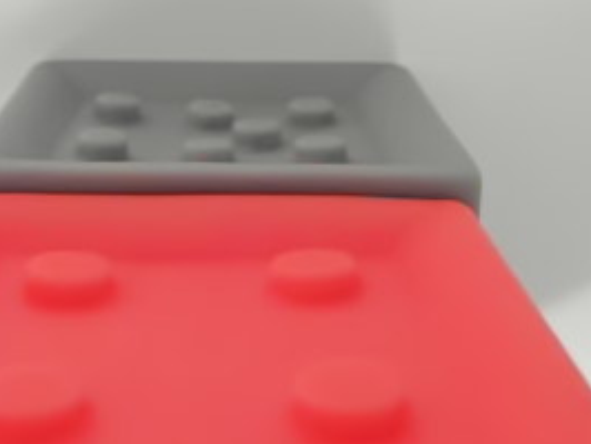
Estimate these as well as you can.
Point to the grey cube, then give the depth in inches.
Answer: x=218, y=127, 5.5 inches
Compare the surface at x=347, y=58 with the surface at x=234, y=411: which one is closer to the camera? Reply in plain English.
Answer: It looks like the surface at x=234, y=411 is nearer.
